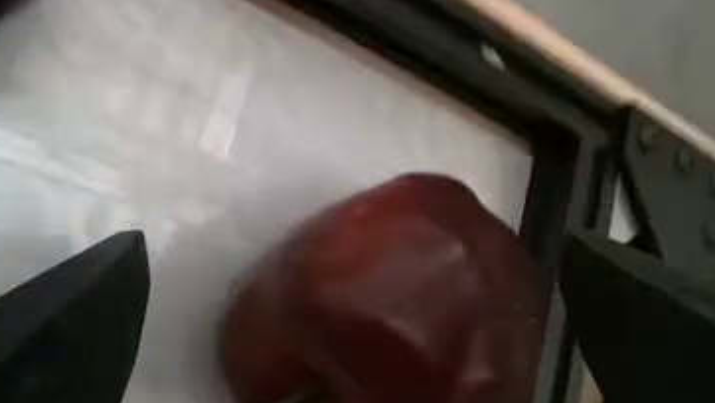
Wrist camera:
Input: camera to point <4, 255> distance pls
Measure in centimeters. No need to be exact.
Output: 14 centimeters
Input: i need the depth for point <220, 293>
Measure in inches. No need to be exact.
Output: 6 inches
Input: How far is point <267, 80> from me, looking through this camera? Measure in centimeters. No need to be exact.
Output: 17 centimeters
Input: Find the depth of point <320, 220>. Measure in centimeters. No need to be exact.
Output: 14 centimeters
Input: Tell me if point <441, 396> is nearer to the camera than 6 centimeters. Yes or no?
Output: No
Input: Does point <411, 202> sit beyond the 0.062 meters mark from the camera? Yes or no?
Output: Yes
